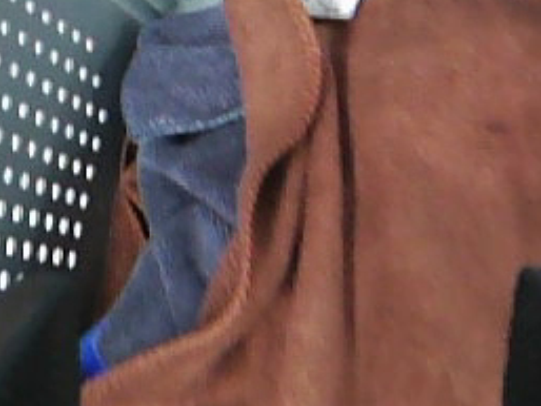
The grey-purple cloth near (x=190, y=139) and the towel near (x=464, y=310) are 0.103 metres apart.
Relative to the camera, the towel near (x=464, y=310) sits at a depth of 0.277 metres.
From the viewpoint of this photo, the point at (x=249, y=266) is 0.259 metres away.
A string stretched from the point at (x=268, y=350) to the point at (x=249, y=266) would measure 0.024 metres.
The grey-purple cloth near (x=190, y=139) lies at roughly 0.328 metres from the camera.
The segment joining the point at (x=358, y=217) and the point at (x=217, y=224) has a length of 0.039 metres.
